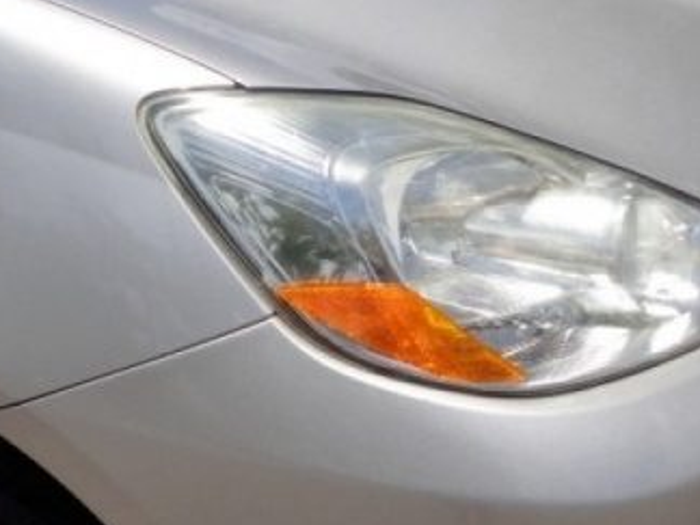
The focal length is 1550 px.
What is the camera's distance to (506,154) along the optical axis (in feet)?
5.92

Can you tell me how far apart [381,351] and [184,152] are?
302 mm

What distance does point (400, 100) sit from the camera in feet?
5.92

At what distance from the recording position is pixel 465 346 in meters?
1.67

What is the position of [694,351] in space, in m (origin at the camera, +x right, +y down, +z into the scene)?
(0.39, 0.10, 1.75)

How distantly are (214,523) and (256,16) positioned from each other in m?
0.62

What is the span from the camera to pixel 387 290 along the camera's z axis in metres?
1.68

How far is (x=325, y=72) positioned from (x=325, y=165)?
0.46 ft

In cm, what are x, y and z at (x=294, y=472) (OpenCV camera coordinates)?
(-6, 22, 163)

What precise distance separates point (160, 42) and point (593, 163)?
1.70 ft

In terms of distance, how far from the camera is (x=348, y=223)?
1703 mm

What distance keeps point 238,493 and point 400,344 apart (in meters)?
0.24

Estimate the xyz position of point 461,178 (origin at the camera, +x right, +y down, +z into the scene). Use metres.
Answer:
(0.13, -0.10, 1.78)

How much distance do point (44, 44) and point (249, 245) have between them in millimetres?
322

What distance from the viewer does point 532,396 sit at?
1.66 meters

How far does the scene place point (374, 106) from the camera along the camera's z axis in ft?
5.87

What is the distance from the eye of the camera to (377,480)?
161cm

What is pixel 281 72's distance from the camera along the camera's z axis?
5.83 feet
